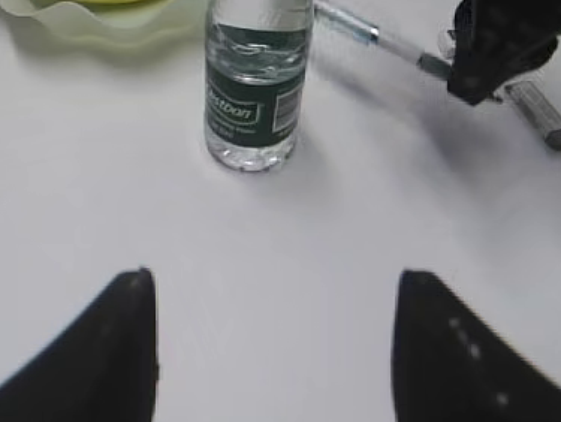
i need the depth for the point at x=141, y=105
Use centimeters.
48.0

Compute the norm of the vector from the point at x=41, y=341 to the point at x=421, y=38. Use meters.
0.342

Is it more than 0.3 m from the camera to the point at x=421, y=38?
Yes.

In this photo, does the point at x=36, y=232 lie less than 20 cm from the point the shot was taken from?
No.

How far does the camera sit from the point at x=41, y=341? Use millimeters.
378

